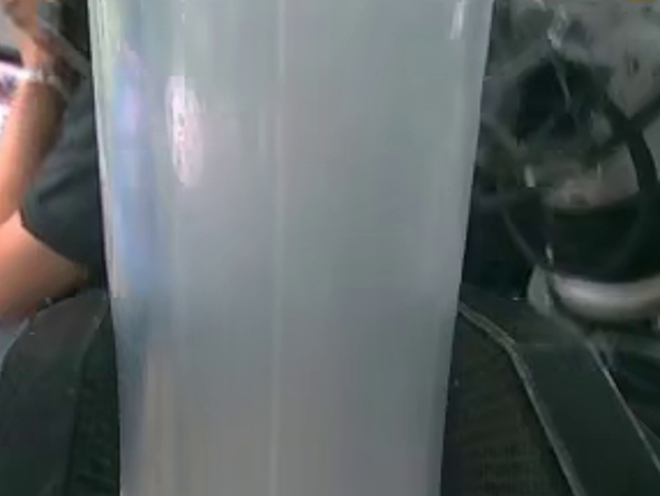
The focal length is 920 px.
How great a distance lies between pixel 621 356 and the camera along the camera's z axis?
364 millimetres

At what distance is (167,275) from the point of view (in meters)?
0.084

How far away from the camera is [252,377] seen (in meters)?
0.084

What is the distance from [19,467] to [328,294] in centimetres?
3.1

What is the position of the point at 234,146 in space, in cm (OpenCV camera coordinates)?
(-0.9, -0.9, 8.0)

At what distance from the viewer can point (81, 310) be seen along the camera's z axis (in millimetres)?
91

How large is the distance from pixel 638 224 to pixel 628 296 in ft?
0.094

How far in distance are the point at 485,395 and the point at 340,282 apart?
1.8cm

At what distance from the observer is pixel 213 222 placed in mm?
82

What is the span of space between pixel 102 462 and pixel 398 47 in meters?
0.045

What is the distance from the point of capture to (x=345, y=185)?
81mm

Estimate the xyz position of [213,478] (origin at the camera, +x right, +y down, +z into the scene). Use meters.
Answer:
(-0.011, 0.023, 0.087)

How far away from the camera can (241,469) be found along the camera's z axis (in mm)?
87

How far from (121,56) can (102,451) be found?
3.7cm

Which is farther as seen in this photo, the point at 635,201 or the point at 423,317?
the point at 635,201

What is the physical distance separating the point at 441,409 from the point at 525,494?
0.020 metres

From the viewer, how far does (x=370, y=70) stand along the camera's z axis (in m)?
0.080

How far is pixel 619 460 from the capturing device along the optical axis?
0.069m

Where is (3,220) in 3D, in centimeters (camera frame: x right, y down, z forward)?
(-32.9, -2.8, 88.3)
